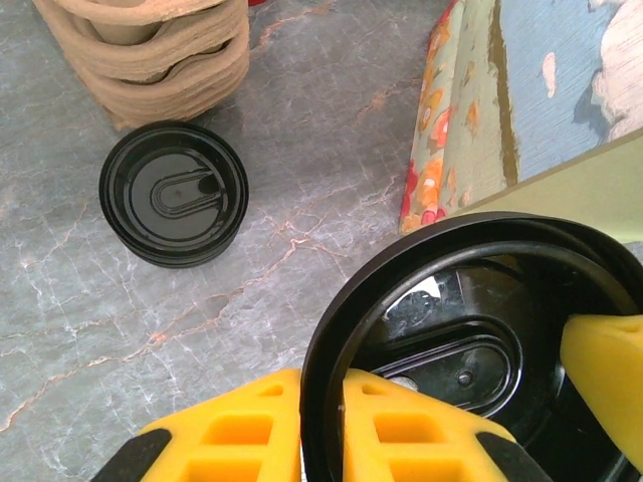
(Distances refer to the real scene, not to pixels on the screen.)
pixel <75, 170> / pixel <298, 280> distance: 188 mm
estimated 3D distance, pixel <306, 65> to pixel <492, 184>: 207 mm
pixel <75, 170> depth: 294 mm
line length pixel <523, 349> to pixel <352, 227>: 232 mm
larger camera distance pixel <298, 280> or pixel <621, 382>: pixel <298, 280>
sensor-to-pixel <306, 65> distance: 347 mm
depth reading for pixel <352, 227>: 333 mm
